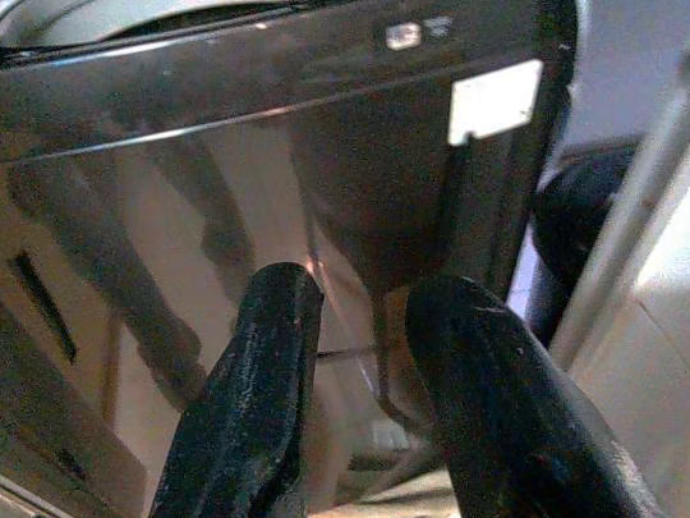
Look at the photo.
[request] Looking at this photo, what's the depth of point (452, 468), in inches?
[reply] 3.2 inches
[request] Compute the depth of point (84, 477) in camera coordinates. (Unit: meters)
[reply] 0.602 meters
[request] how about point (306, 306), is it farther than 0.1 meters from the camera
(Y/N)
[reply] N
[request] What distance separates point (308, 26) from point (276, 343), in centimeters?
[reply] 26.0 centimeters
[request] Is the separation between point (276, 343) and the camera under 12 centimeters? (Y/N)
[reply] Y
